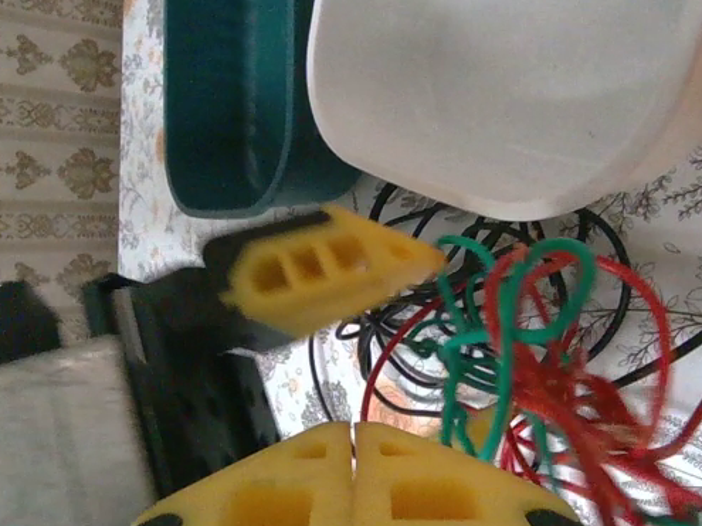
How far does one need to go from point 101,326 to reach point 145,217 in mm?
488

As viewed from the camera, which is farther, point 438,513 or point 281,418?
point 281,418

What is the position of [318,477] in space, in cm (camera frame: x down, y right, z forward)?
(2.8, -0.4, 7.3)

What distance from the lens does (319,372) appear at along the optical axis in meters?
0.363

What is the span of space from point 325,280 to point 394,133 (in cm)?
11.5

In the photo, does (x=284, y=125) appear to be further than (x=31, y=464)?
Yes

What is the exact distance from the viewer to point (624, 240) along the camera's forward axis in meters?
0.207

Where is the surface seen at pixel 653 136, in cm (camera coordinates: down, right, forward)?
(-3.1, 7.5, 13.6)

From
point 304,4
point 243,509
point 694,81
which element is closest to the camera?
point 243,509

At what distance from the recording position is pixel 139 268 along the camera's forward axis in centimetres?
63.0

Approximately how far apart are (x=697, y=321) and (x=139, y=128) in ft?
1.907

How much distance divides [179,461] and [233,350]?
46mm

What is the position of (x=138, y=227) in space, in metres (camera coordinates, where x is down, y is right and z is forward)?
(-0.041, -0.242, 0.626)

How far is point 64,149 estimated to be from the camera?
0.704 meters

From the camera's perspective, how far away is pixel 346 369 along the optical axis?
0.341 metres

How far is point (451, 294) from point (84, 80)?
65.6 cm

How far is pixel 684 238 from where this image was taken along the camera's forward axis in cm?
19.1

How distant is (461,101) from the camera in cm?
25.9

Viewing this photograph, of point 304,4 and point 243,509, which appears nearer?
point 243,509

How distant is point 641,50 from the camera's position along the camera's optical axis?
0.195 metres

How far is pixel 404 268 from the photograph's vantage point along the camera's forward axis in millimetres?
161

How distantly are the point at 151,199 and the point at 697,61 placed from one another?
55.3 cm

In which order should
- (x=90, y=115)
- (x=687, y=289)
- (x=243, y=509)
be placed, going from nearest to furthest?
(x=243, y=509) → (x=687, y=289) → (x=90, y=115)
